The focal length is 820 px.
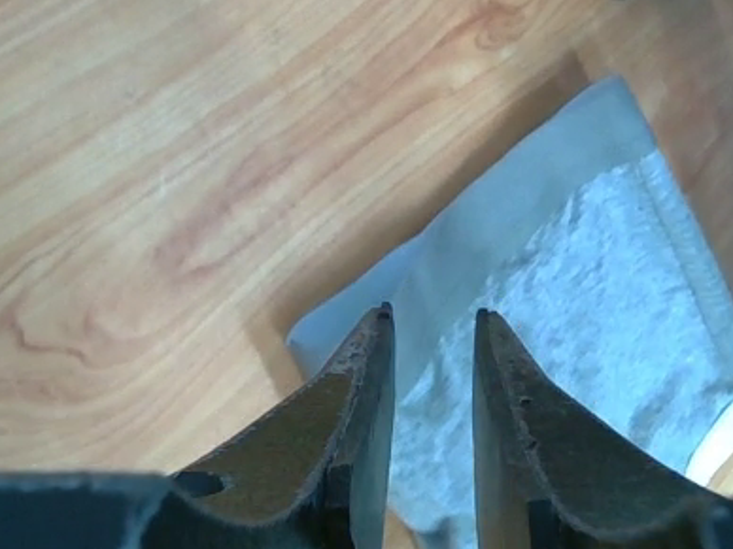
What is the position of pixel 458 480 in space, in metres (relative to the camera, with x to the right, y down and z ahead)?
(0.031, 0.068, 0.271)

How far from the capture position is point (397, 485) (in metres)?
0.263

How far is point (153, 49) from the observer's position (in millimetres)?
220

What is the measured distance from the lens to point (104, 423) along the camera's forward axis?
9.10 inches

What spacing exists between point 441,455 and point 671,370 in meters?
0.136

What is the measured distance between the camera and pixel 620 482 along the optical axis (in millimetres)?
76

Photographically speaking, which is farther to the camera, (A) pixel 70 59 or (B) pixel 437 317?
(B) pixel 437 317

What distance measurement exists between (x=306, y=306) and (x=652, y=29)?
0.603ft

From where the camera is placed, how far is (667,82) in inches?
12.90

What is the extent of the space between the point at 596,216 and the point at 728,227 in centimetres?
10.7

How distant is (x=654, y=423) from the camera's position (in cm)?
34.4

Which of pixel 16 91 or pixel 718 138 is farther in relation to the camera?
pixel 718 138

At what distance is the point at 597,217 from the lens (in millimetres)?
297

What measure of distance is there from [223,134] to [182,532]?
0.208m

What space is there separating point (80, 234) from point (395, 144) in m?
0.100

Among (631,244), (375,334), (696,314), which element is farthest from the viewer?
(696,314)

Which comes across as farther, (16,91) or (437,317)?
(437,317)

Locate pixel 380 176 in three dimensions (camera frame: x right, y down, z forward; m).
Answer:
(0.005, -0.032, 0.263)

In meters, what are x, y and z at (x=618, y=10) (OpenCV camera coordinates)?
(0.099, -0.104, 0.307)

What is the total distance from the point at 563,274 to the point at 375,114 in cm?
9.5

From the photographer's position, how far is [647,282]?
32.8cm

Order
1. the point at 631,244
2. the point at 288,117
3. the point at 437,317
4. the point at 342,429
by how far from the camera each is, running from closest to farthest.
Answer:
the point at 342,429 → the point at 288,117 → the point at 437,317 → the point at 631,244

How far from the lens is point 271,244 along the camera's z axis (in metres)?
0.247
